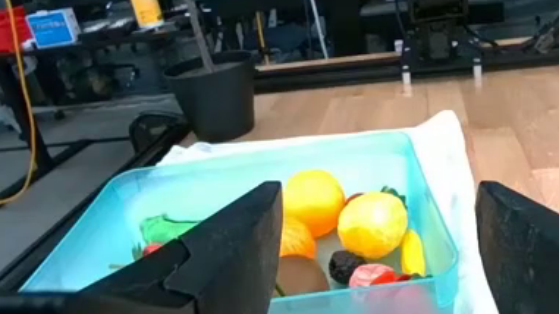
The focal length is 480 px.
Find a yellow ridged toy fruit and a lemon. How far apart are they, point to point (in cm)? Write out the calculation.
Yellow ridged toy fruit: at (411, 247), depth ≈ 32.0 cm
Lemon: at (371, 223), depth ≈ 32.3 cm
Gap across the image ≈ 3.1 cm
Depth gap = 32.3 - 32.0 = 0.3 cm
Distance = √(gap across the image² + depth gap²) = √(3.1² + 0.3²) = 3.1 cm
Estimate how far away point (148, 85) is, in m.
3.672
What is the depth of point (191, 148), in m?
0.599
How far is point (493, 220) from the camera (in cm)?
9.4
